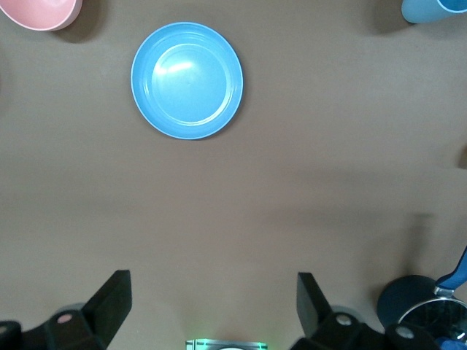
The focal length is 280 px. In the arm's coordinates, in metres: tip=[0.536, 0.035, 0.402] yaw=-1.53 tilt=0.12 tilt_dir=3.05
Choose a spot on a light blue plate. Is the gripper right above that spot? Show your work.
Light blue plate: pixel (186, 80)
Where the gripper would land: (230, 159)
Error right in the picture ≈ -0.078 m
Error up in the picture ≈ 0.148 m
Picture right, in the arm's axes = (cos(yaw), sin(yaw)) = (cos(-1.53), sin(-1.53)) = (0.041, -0.999)
Picture up, in the arm's axes = (-sin(yaw), cos(yaw)) = (0.999, 0.041)
Move = error right * picture right + error up * picture up = -0.078 * (0.041, -0.999) + 0.148 * (0.999, 0.041) = (0.145, 0.084) m
New position = tip + move = (0.536, 0.035) + (0.145, 0.084) = (0.681, 0.119) m
Length of the move = sqrt(0.145^2 + 0.084^2) = 0.168 m
Lined up (within 0.02 m)? 0.168 >= 0.02, so no
